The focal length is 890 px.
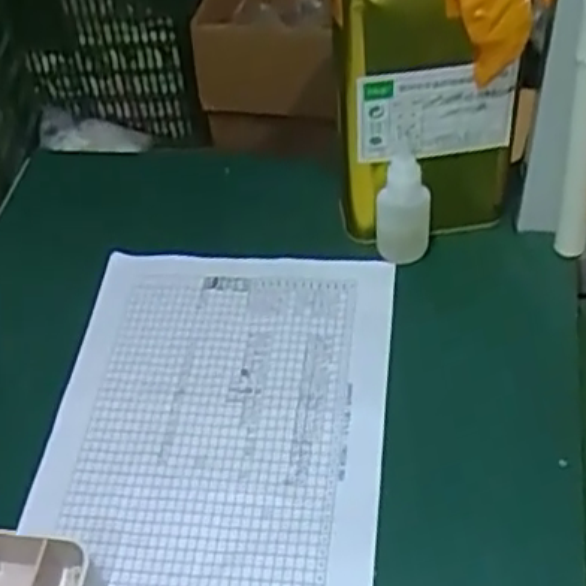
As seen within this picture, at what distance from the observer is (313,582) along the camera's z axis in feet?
1.546

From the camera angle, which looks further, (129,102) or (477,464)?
(129,102)

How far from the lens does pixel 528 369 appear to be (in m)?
0.573

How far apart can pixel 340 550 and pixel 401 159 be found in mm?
253

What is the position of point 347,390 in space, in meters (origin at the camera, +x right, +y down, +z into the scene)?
(0.034, 0.062, 0.557)

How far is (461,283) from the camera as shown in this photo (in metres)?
0.614

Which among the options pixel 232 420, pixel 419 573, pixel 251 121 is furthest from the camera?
pixel 251 121

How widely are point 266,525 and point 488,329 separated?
199 millimetres

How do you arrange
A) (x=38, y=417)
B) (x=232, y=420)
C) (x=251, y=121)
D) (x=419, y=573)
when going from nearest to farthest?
(x=419, y=573)
(x=232, y=420)
(x=38, y=417)
(x=251, y=121)

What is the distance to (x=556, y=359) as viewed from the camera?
57.5cm

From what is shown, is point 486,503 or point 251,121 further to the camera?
point 251,121

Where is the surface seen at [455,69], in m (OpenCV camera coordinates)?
(0.095, -0.131, 0.541)

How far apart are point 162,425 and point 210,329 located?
0.269ft

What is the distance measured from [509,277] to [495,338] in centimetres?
5.1

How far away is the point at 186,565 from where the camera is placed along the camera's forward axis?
0.492 meters

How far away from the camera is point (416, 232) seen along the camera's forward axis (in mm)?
618

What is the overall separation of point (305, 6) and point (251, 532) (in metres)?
1.445

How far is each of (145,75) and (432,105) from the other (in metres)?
1.297

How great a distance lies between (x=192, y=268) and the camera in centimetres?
63.7

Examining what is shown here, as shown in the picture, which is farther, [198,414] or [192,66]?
[192,66]

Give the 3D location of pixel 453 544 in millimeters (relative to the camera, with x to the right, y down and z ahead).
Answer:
(92, 144, 504)

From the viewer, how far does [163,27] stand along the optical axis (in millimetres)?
1655

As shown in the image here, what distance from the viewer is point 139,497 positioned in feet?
1.711
